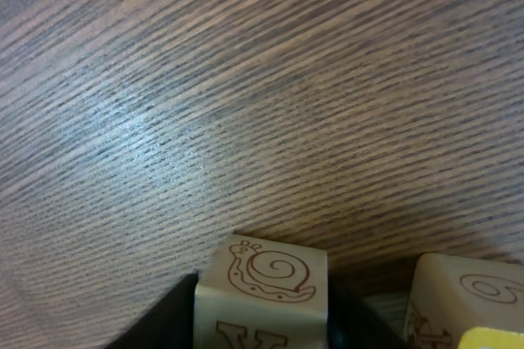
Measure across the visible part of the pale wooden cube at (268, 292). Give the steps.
True span ≈ 3.2 cm
Opposite edges: (195, 292), (327, 292)
Span in the image = 327 − 195 = 132 px
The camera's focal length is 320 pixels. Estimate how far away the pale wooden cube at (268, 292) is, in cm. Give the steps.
Distance from the camera = focal length × true span ÷ span in the image = 320 × 3.2 ÷ 132 = 7.8 cm
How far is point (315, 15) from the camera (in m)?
0.084
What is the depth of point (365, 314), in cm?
6.7
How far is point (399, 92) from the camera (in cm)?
8.4
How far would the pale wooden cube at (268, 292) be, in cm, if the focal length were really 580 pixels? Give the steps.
Distance from the camera = focal length × true span ÷ span in the image = 580 × 3.2 ÷ 132 = 14.1 cm
